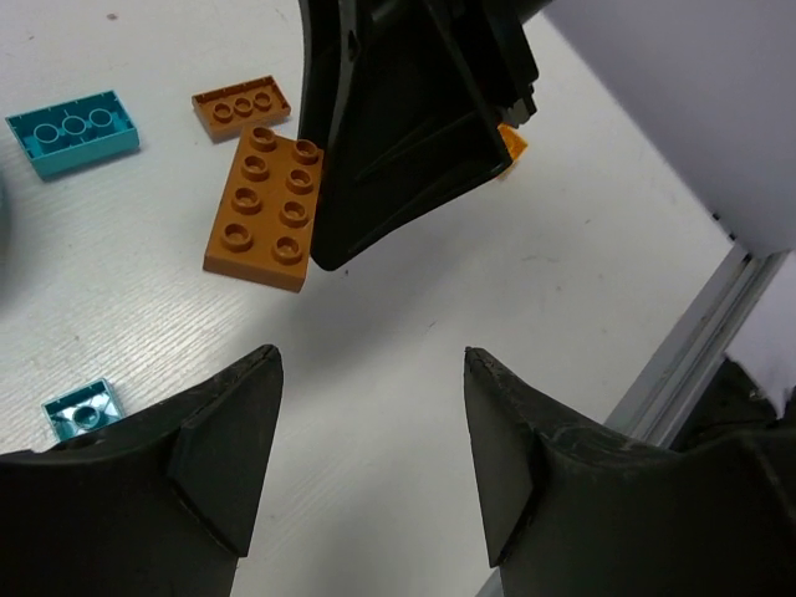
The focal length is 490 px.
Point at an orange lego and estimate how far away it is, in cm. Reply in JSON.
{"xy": [261, 235], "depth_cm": 15.6}
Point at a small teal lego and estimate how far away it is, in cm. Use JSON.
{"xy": [70, 136], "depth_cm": 30.1}
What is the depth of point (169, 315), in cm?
31.0
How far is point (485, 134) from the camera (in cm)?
16.3
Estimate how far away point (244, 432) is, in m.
0.113
